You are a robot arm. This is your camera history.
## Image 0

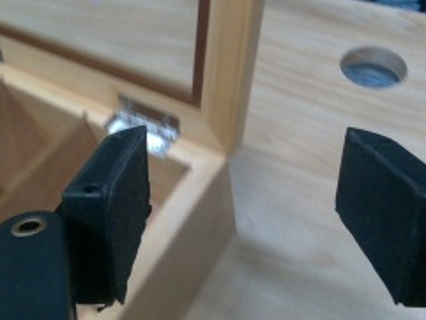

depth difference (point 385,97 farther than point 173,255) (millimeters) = 116
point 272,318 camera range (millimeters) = 203
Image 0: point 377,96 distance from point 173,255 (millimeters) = 201
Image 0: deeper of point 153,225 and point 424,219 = point 153,225
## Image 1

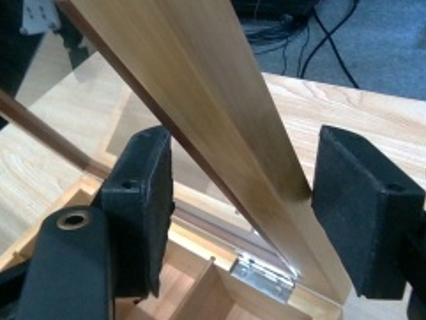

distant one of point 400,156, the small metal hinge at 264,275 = point 400,156
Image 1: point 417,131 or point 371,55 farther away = point 371,55
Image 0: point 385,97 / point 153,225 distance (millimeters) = 207
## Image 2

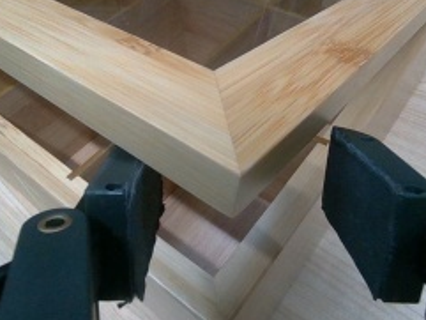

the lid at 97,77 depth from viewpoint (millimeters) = 88
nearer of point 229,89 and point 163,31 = point 229,89
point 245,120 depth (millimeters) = 80
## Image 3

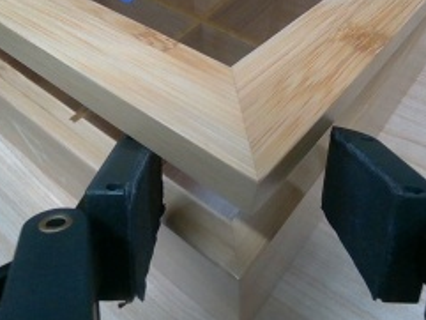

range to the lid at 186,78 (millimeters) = 88
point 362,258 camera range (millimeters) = 84
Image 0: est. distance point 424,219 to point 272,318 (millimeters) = 150
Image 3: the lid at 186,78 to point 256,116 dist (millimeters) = 19
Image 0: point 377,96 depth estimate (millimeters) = 282
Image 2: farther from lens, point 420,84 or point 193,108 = point 420,84
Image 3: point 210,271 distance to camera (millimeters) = 97
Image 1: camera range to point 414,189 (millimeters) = 73
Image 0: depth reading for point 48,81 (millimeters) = 218
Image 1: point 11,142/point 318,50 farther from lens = point 318,50
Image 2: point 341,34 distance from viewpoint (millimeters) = 123
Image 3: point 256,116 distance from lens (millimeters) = 82
